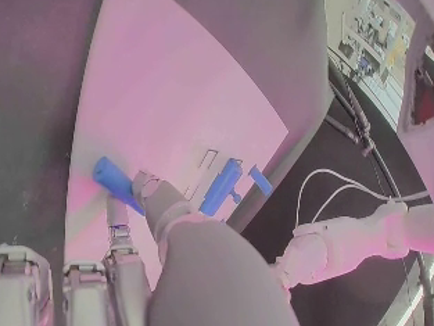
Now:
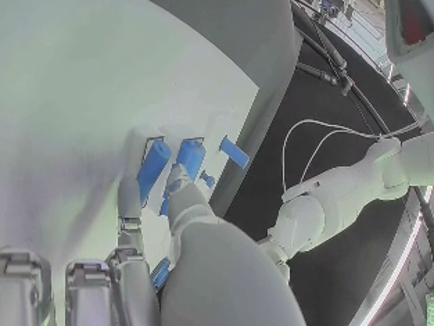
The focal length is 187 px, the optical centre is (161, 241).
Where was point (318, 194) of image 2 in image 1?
[325, 236]
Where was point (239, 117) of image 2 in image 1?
[268, 151]
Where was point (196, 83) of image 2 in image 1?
[245, 119]
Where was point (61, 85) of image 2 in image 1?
[174, 95]
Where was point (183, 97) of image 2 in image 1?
[235, 127]
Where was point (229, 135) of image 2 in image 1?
[258, 164]
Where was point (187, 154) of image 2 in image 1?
[229, 171]
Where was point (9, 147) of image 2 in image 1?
[134, 119]
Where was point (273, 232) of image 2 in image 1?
[281, 260]
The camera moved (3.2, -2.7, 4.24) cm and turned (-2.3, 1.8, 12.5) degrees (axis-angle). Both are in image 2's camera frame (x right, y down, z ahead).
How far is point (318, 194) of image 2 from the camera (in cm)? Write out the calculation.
In image 1: (325, 236)
Lens distortion: too large to triangulate
Depth by eye: about 30.8 cm
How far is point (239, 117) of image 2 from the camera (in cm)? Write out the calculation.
In image 1: (268, 151)
Lens distortion: too large to triangulate
Depth by eye: about 25.7 cm
